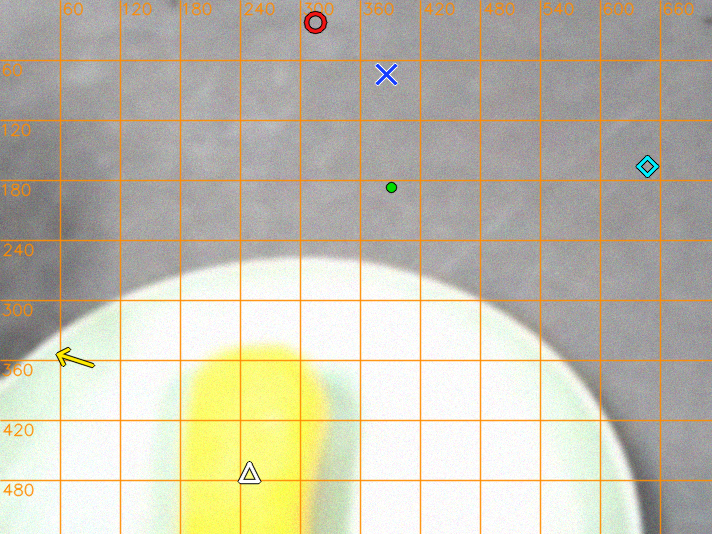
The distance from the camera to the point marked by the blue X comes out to 48.6 cm.
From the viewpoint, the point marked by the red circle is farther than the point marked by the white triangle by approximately 20.6 cm.
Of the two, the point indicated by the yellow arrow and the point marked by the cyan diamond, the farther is the point marked by the cyan diamond.
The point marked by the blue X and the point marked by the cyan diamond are 11.2 cm apart.
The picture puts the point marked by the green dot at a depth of 44.0 cm.
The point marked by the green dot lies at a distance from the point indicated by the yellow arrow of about 14.2 cm.
